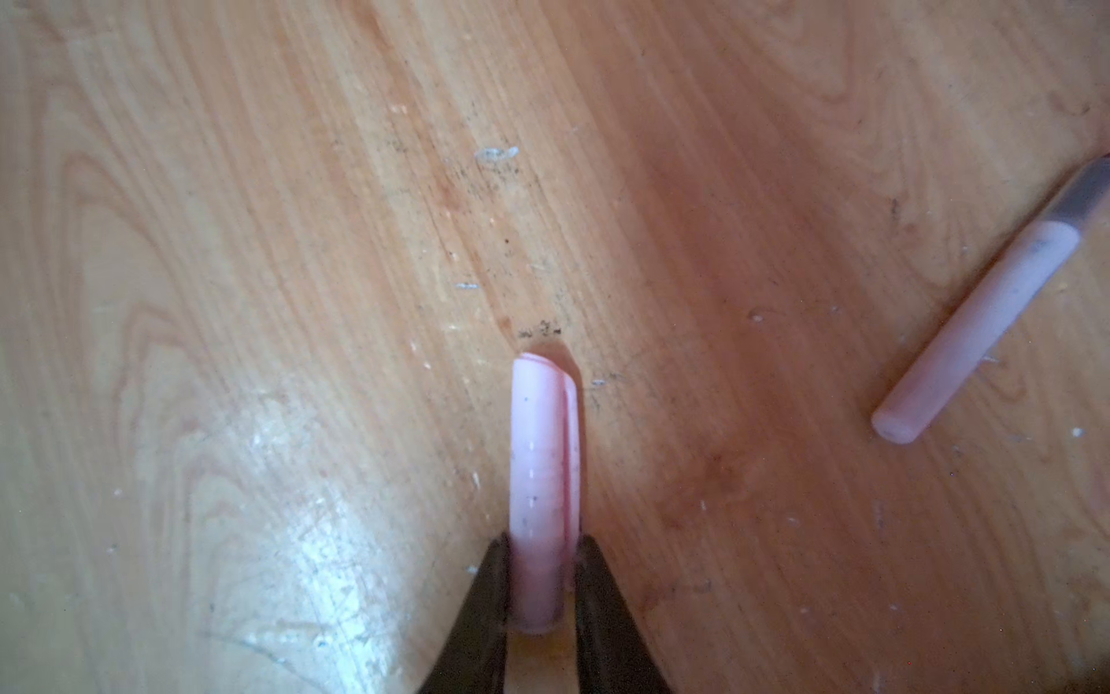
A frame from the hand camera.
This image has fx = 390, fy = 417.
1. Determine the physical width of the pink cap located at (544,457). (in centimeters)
1.8 centimeters.
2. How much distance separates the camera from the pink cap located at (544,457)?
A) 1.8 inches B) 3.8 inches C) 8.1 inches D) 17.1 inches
B
